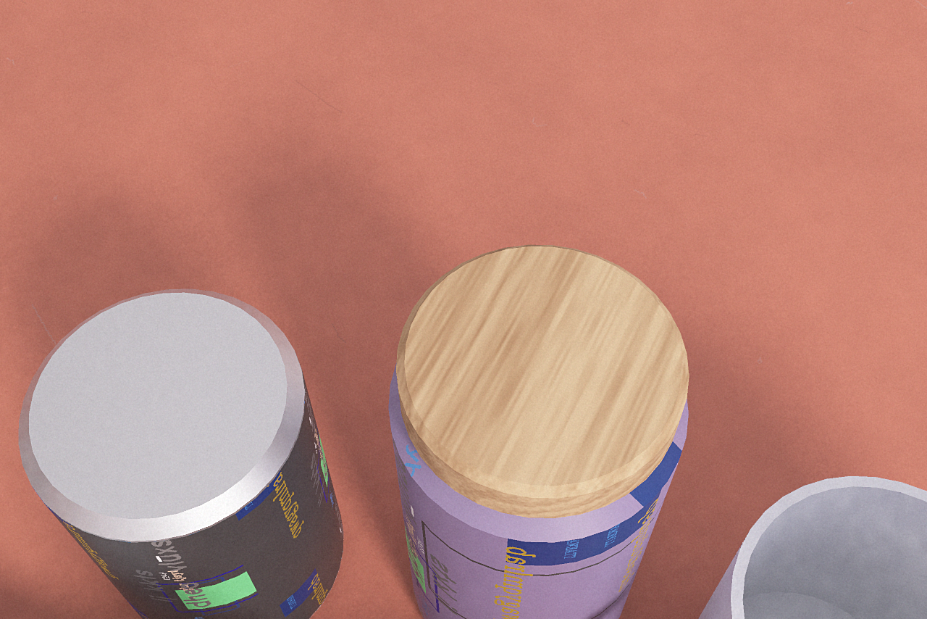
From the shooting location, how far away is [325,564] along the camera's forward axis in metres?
0.339

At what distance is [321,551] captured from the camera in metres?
0.329

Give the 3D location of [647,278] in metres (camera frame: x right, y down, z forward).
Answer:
(0.074, -0.012, 0.429)

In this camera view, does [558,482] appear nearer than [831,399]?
Yes

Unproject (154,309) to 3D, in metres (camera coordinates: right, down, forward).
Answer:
(-0.084, 0.000, 0.291)

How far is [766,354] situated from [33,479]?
26.6 centimetres

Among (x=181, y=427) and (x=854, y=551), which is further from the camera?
(x=854, y=551)

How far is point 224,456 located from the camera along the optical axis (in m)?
0.267

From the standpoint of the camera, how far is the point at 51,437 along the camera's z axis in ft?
0.886

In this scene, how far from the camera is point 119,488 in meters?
0.262

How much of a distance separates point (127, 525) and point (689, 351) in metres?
0.229

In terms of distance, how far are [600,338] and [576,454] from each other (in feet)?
0.097

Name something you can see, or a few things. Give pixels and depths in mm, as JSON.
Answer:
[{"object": "can", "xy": [187, 458], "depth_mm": 267}]

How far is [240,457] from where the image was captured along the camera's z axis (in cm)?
26.7

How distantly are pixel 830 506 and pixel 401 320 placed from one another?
184mm

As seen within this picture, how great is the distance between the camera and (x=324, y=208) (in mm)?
450

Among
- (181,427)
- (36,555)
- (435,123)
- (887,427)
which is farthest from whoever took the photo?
(435,123)

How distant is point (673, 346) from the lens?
9.57 inches
